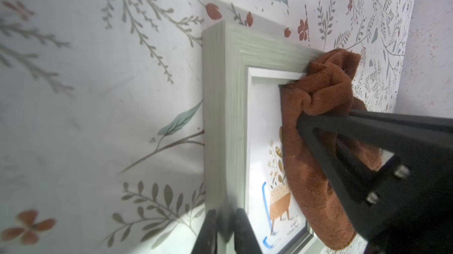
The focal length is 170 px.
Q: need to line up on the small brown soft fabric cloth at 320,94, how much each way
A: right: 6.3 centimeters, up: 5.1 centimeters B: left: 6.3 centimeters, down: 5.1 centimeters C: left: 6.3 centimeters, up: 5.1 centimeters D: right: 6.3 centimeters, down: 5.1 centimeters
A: A
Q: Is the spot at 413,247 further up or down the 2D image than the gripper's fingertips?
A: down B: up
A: A
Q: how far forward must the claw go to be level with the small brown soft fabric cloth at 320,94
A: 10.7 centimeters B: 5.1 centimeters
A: B
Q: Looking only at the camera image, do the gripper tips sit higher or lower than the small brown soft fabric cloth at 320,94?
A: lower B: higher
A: A
